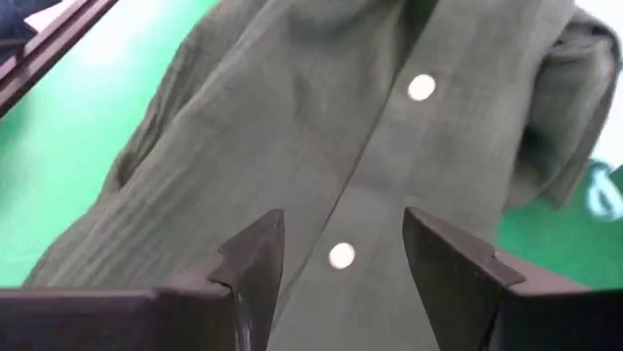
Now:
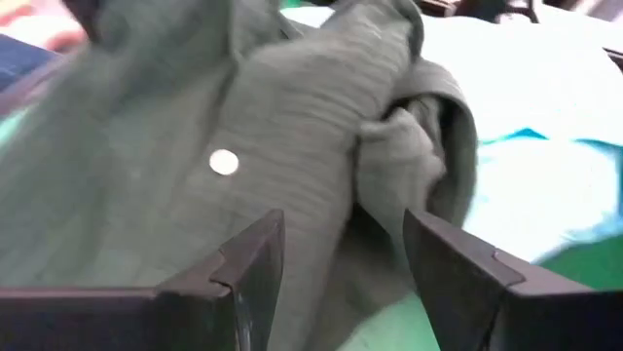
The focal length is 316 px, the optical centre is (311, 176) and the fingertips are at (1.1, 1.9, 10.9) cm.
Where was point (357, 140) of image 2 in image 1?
[543, 65]
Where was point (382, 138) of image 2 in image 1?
[573, 60]
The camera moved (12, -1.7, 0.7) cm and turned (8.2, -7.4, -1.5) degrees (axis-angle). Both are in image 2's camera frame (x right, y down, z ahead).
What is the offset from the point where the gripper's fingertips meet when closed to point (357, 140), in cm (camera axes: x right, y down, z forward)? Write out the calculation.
In image 1: (543, 65)
Lens distortion: small
Without the rotation = (543, 65) rotated by (-8.2, 7.4, 1.5) degrees = (604, 111)
Disparity in x = 604 − 357 = 247 px
Pixels from centre = 604 − 311 = 293 px
Depth = (focal length × move right − pixels from centre × move ahead) ÷ disparity = (316 × 12 − 293 × 0.7) ÷ 247 = (3792 − 205.1) ÷ 247 = 3586.9 ÷ 247 = 14.5 cm
Right of the camera = (x − centre x) × depth ÷ focal length = (357 − 311) × 14.5 ÷ 316 = 2.1 cm
Down from the camera = (y − centre y) × depth ÷ focal length = (140 − 176) × 14.5 ÷ 316 = -1.7 cm
Offset = (right, down, depth) − fingertips = (2.1, -1.7, 14.5) − (1.1, 1.9, 10.9) = (1.0, -3.6, 3.6) cm
Would the fingertips close on that exact spot? no
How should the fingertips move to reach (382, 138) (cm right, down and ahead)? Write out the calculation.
In image 1: (573, 60)
Lens distortion: small
Without the rotation = (573, 60) rotated by (-8.2, 7.4, 1.5) degrees = (639, 106)
Disparity in x = 639 − 382 = 257 px
Pixels from centre = 639 − 311 = 328 px
Depth = (focal length × move right − pixels from centre × move ahead) ÷ disparity = (316 × 12 − 328 × 0.7) ÷ 257 = (3792 − 229.6) ÷ 257 = 3562.4 ÷ 257 = 13.9 cm
Right of the camera = (x − centre x) × depth ÷ focal length = (382 − 311) × 13.9 ÷ 316 = 3.1 cm
Down from the camera = (y − centre y) × depth ÷ focal length = (138 − 176) × 13.9 ÷ 316 = -1.7 cm
Offset = (right, down, depth) − fingertips = (3.1, -1.7, 13.9) − (1.1, 1.9, 10.9) = (2.0, -3.6, 3.0) cm
Would the fingertips close on that exact spot? no
